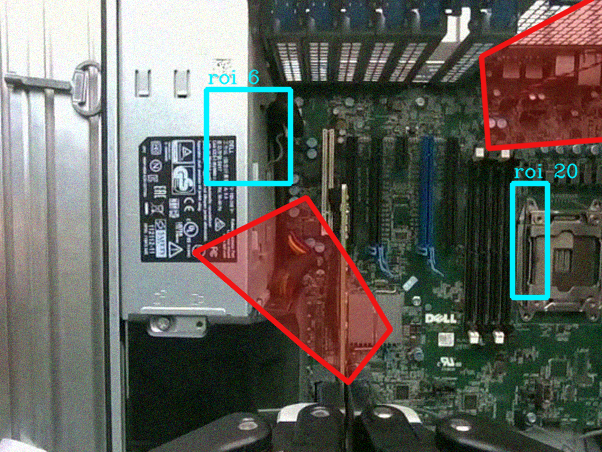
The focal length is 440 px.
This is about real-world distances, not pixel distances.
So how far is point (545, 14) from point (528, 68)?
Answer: Approx. 7.9 centimetres
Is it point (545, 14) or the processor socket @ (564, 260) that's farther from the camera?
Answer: The processor socket @ (564, 260)
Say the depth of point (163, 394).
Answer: Approx. 23.1 centimetres
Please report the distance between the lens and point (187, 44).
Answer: Approx. 22.4 centimetres
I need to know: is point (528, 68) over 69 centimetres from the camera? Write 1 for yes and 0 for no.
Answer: 0
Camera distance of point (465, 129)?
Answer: Approx. 36.1 centimetres
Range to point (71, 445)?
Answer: Approx. 40.9 centimetres
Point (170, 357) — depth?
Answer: Approx. 23.0 centimetres
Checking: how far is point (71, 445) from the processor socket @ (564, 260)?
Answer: Approx. 46.9 centimetres
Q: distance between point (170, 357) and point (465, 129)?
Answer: Approx. 28.4 centimetres
